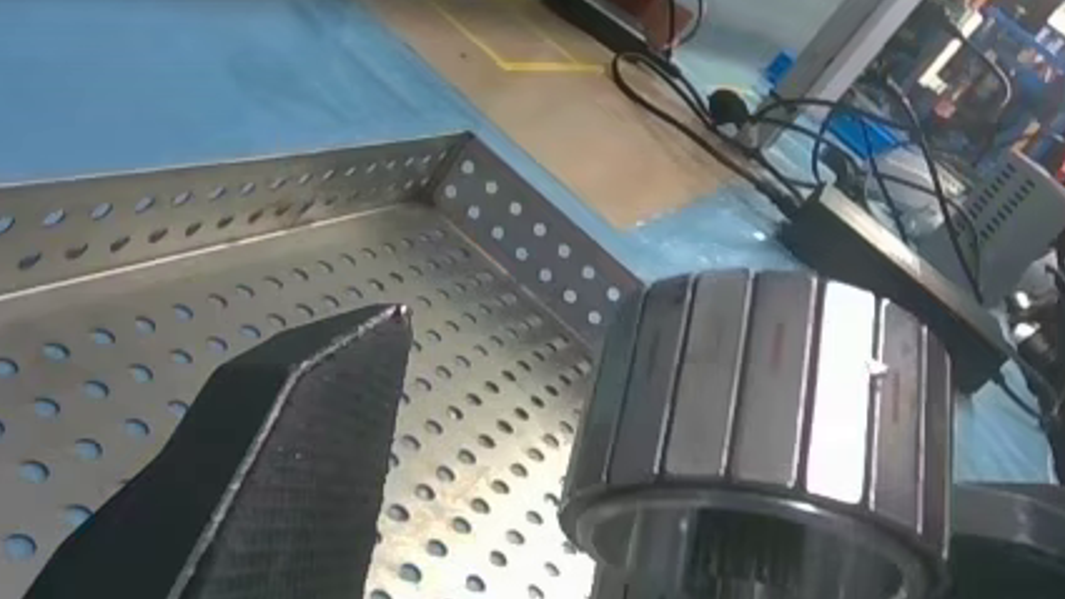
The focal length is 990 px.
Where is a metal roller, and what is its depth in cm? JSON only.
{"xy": [763, 462], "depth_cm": 11.2}
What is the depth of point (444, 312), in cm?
36.8
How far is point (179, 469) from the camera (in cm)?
6.9
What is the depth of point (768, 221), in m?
0.81
